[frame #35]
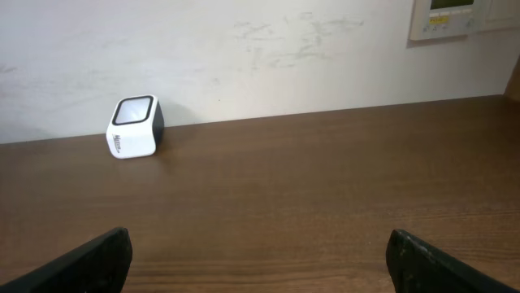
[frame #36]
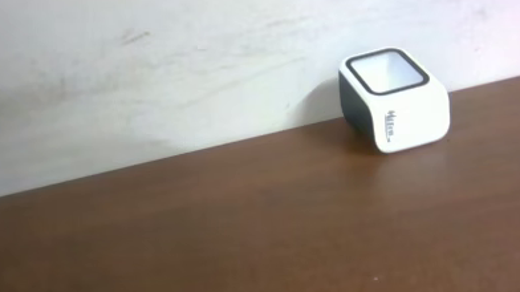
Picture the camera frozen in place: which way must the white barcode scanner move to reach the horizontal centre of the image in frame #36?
Left
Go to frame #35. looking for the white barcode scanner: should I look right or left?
Left
